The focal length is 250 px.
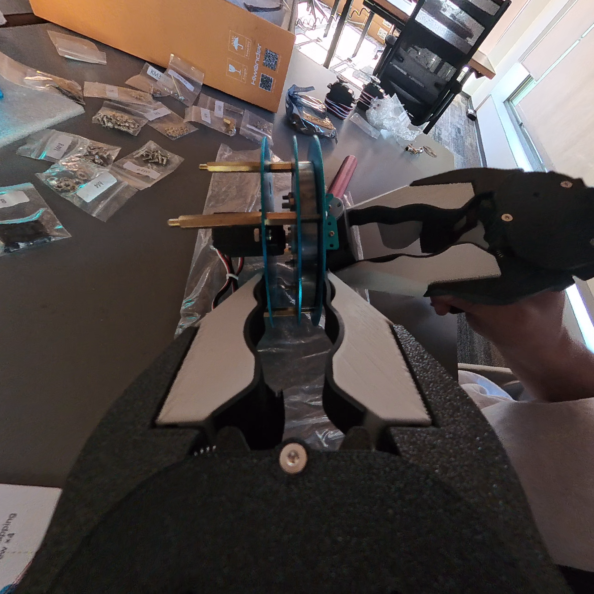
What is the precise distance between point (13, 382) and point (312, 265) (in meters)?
0.172

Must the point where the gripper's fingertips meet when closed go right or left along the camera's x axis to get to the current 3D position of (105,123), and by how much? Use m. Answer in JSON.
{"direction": "left", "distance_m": 0.186}

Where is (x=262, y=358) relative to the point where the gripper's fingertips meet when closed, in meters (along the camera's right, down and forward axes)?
(-0.026, 0.061, 0.035)

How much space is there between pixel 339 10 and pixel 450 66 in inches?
114.80

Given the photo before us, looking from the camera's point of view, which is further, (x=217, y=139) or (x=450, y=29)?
(x=450, y=29)

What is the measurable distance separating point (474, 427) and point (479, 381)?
0.970 feet

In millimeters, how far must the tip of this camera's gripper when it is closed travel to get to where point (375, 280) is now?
53

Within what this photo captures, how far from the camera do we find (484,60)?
5.492 ft

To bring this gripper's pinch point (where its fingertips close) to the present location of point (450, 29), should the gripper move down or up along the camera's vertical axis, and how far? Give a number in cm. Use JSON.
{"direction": "up", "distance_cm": 156.2}

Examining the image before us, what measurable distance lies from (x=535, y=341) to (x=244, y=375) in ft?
0.753

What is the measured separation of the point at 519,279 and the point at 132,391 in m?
0.190

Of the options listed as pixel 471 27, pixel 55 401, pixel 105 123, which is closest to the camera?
pixel 55 401

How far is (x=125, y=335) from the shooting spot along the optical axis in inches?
6.44

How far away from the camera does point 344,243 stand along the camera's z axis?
163 mm

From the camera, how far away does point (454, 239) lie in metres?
0.191

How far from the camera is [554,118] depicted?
2.444m

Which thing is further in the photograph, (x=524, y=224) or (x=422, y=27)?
(x=422, y=27)

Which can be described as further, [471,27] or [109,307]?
[471,27]

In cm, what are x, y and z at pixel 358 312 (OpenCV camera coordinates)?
(2.4, 0.6, 10.0)

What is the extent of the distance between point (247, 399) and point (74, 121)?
1.043ft

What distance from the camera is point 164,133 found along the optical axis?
0.868 feet

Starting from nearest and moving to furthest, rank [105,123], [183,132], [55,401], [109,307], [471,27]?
[55,401] → [109,307] → [105,123] → [183,132] → [471,27]

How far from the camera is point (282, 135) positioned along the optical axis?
347mm

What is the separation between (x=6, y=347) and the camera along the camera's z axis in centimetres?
14.0

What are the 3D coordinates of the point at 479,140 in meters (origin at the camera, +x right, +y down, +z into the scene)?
(2.623, -2.253, 3.591)

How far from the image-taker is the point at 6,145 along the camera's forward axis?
0.644ft

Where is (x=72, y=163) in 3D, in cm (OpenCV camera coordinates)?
(-18.6, -11.0, 20.6)
